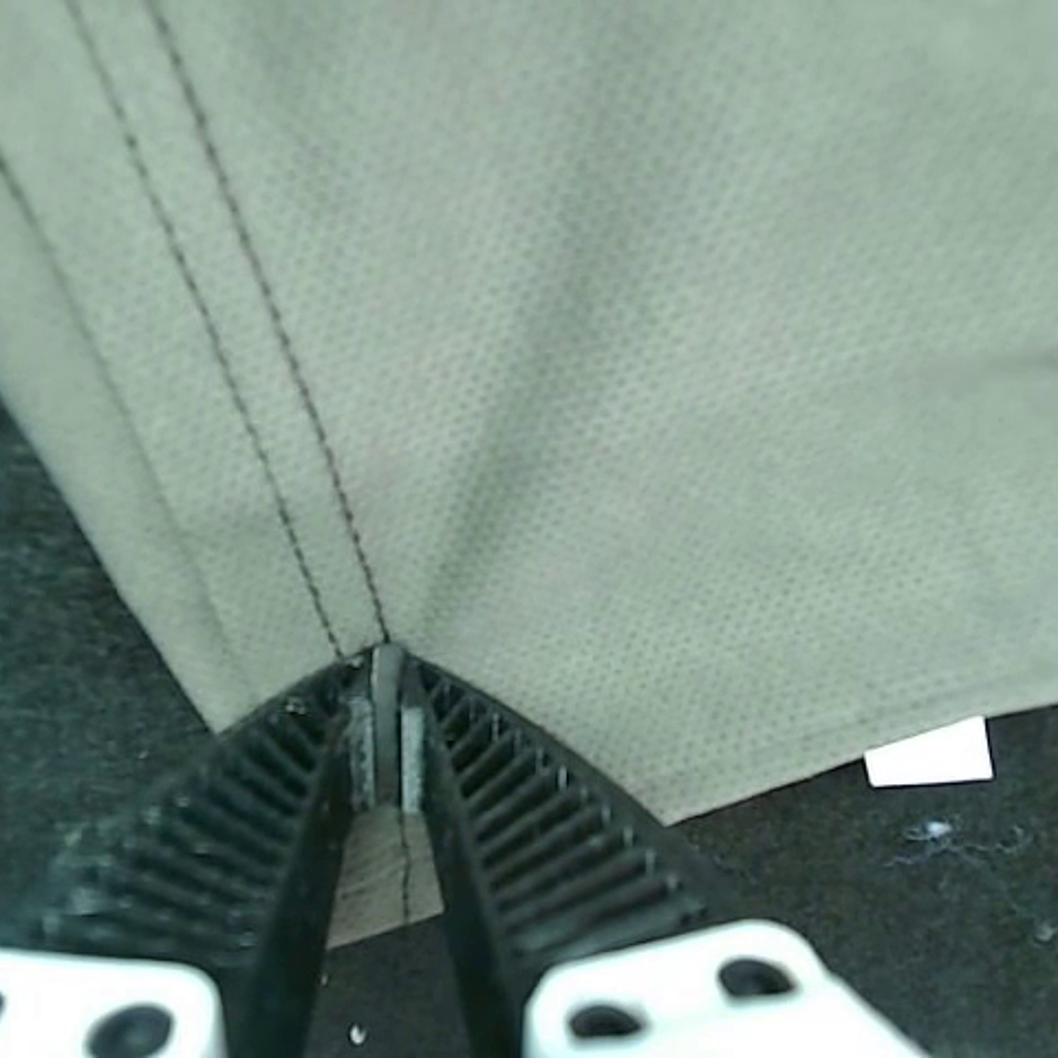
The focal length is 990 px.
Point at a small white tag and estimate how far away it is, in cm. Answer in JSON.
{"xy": [948, 754], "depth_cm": 16.4}
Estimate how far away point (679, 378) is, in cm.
14.0
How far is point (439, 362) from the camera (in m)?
0.135
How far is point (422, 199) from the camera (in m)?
0.131
